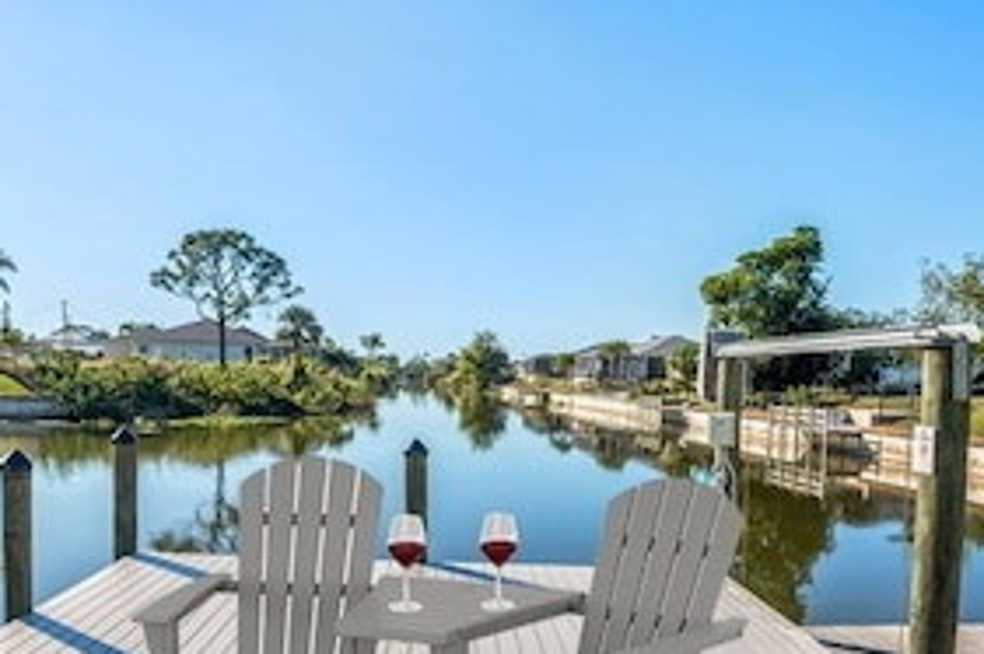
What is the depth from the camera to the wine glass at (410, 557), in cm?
320.5
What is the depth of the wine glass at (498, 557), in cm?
324.2
